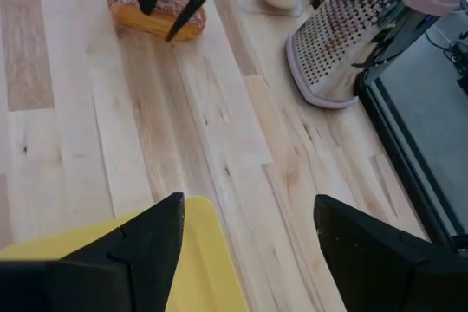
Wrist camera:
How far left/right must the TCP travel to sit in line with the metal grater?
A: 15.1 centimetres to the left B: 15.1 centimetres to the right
B: 15.1 centimetres to the right
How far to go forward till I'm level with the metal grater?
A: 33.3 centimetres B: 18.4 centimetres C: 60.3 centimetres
A: 33.3 centimetres
